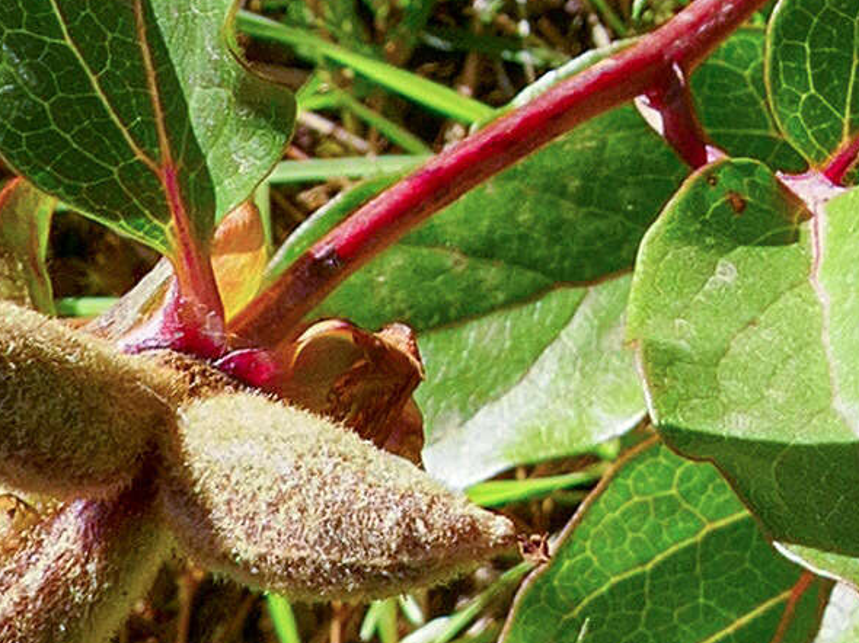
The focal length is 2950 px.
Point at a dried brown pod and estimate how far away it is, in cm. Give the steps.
Position in the image: (306, 499)
Edges: (172, 441), (473, 566)
Apparent size = sqrt((473 - 172)^2 + (566 - 441)^2) = 326 px
Actual size: about 3.0 cm
Distance = focal length * actual size / apparent size = 2950 * 3.0 / 326 = 27.1 cm
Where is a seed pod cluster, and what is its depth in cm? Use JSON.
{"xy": [105, 498], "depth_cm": 28.5}
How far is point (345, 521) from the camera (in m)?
0.271
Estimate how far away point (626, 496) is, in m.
0.334
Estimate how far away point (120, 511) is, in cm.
28.6
